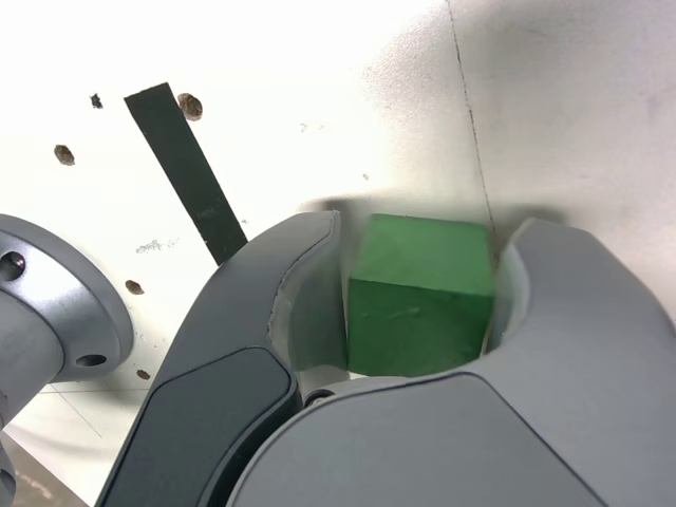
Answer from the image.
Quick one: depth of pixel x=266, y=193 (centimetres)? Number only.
15.3

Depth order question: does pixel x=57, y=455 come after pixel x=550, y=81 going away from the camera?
yes

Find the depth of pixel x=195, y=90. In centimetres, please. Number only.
13.6

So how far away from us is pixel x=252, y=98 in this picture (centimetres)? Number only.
13.4

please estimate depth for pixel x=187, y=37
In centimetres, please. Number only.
12.8

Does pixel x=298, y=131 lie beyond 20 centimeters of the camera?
no

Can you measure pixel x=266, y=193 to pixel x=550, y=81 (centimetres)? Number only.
9.7

